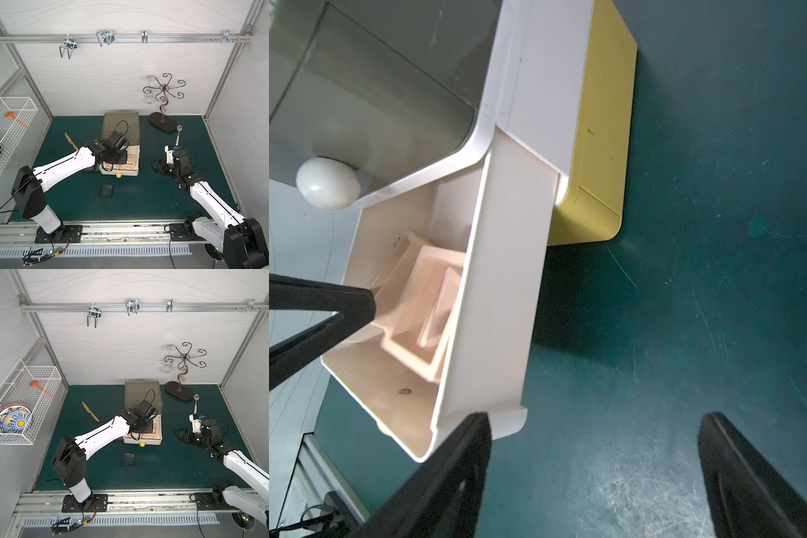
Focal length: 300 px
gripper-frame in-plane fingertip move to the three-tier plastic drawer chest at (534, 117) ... 3.6 centimetres to the left and 8.1 centimetres up
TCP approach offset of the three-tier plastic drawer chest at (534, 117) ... 13.8 centimetres
